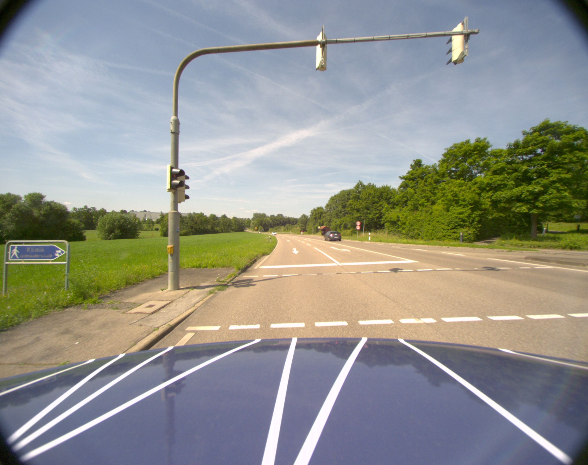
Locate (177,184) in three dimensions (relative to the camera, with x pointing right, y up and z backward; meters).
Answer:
(-3.04, 1.30, -5.32)

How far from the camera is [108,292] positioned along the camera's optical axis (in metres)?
5.16

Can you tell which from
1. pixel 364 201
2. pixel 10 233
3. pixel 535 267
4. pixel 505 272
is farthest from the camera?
pixel 10 233

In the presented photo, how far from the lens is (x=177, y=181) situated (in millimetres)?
5045

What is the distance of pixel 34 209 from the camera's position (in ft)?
176

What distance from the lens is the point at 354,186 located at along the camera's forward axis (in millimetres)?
46772

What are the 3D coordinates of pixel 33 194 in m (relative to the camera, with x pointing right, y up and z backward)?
(-68.15, 10.50, -53.78)

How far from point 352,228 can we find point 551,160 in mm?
34304

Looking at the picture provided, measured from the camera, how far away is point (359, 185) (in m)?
47.4

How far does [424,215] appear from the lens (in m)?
26.1

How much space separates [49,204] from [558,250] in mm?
95202

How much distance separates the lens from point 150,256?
1598 centimetres

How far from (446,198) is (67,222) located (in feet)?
295

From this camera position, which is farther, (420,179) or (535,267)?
(420,179)

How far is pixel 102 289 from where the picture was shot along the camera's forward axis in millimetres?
5284

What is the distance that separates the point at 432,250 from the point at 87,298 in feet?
59.7

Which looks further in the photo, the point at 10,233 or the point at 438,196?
the point at 10,233

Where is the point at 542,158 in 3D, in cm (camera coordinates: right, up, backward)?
(1843, 567, -1542)

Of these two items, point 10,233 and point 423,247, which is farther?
point 10,233

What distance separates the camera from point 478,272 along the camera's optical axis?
293 inches

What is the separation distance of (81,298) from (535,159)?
26.3m

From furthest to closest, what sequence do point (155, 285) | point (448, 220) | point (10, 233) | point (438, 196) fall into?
1. point (10, 233)
2. point (438, 196)
3. point (448, 220)
4. point (155, 285)

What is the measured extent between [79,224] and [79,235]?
346 centimetres
